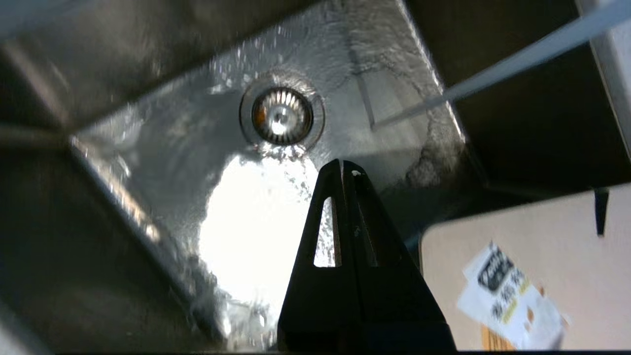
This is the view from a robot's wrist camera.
I need to know: is the surface at (406, 64) over 40 in from the camera?
No
I need to know: is the surface at (38, 266) over 5 in from the camera?
Yes
I need to know: is the surface at (391, 167) over 47 in from the camera?
No
I need to know: is the surface at (168, 74) over 30 in from the camera?
No
